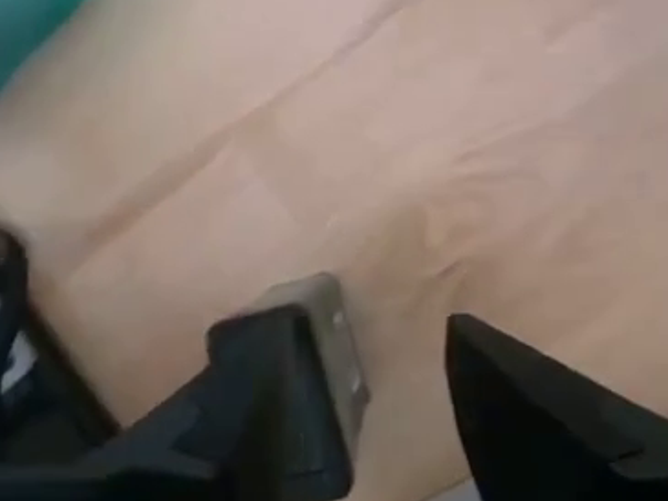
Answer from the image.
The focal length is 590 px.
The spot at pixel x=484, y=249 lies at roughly 0.24 metres from the camera.
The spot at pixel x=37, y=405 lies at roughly 0.23 metres from the camera.
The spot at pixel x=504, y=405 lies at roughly 0.08 metres from the camera.
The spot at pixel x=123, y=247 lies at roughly 0.25 metres from the camera.
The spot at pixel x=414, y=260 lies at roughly 0.24 metres from the camera.
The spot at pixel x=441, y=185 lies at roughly 0.24 metres from the camera.
